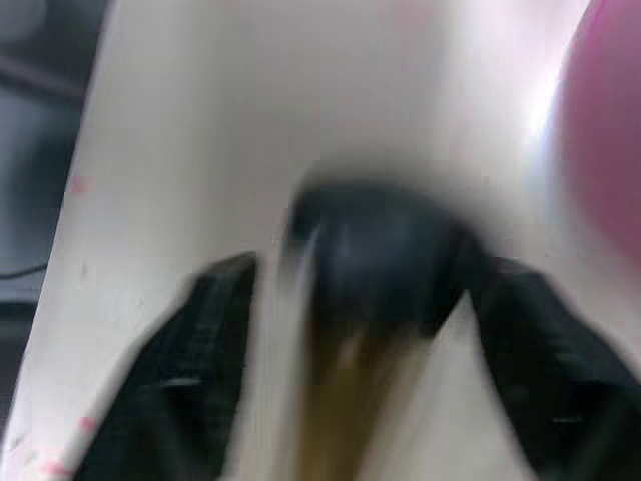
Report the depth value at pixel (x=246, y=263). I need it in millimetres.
Roughly 89 millimeters.
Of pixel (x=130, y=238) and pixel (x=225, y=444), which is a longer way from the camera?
Pixel (x=130, y=238).
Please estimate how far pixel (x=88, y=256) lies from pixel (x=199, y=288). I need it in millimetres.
Roughly 118 millimeters.
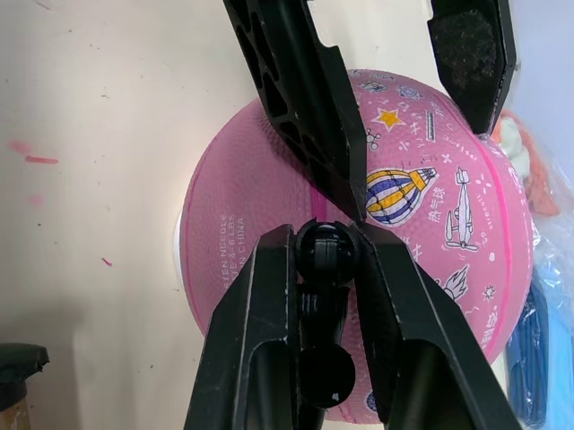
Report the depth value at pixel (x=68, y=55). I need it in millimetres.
Roughly 215 millimeters.
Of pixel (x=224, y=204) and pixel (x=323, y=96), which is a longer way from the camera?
Pixel (x=224, y=204).
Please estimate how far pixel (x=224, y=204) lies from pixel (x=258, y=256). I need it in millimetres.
Roughly 57 millimeters.
